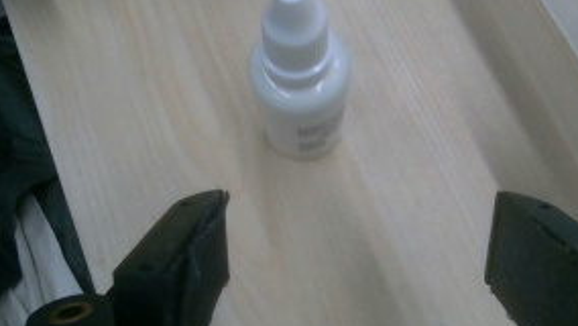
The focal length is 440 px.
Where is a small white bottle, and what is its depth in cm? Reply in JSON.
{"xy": [300, 60], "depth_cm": 11.9}
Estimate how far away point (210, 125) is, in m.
0.179
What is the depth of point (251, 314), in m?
0.165
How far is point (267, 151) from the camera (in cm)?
17.7
